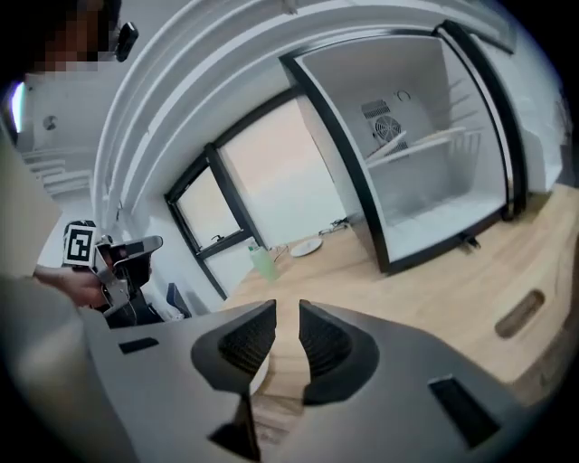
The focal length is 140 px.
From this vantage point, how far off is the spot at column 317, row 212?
1035 millimetres
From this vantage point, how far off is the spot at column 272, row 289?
420 millimetres
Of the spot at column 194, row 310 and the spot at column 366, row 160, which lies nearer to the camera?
the spot at column 366, row 160
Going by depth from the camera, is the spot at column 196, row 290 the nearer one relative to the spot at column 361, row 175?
nope
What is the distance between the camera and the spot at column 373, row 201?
195 millimetres
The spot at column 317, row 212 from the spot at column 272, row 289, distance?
755 millimetres
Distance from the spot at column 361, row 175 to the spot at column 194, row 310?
2136 millimetres
